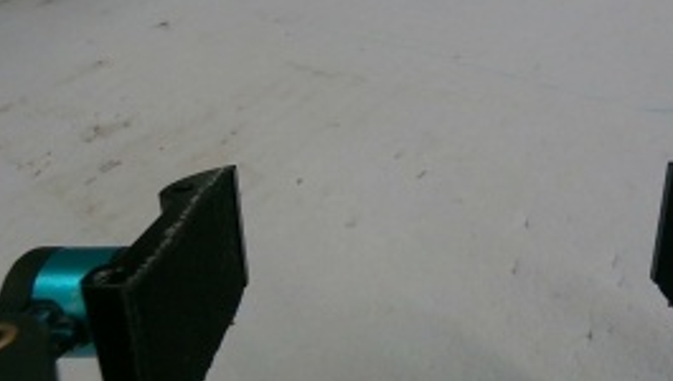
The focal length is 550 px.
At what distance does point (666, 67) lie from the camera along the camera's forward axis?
0.220 m

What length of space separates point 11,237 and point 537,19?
9.84 inches

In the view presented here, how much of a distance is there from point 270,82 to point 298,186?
0.271ft

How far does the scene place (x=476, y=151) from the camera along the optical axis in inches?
7.83

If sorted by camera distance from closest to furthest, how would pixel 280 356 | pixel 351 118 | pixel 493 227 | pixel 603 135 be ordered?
pixel 280 356 < pixel 493 227 < pixel 603 135 < pixel 351 118

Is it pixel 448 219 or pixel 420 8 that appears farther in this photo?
pixel 420 8

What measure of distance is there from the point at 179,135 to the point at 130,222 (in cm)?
5.2

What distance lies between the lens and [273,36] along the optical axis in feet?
0.995

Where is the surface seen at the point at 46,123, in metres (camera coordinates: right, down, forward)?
(-0.134, -0.032, 0.269)

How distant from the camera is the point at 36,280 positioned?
3.05 inches

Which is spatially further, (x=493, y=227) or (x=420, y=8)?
(x=420, y=8)

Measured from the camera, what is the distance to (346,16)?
1.019 ft

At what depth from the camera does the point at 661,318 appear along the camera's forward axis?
135 mm

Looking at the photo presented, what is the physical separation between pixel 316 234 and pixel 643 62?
0.162 metres

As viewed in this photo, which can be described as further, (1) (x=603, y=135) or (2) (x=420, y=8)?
(2) (x=420, y=8)

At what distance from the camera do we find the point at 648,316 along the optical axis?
0.447 ft

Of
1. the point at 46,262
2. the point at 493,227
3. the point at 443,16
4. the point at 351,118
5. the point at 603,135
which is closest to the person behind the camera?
the point at 46,262

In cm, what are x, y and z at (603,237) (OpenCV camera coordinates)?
(8.0, 1.4, 15.8)

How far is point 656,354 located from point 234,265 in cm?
10.4

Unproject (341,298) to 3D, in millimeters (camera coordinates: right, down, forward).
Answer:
(2, 31, 160)

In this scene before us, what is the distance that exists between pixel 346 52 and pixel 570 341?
185 millimetres

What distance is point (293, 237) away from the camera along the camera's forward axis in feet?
0.598

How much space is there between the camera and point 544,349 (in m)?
0.135
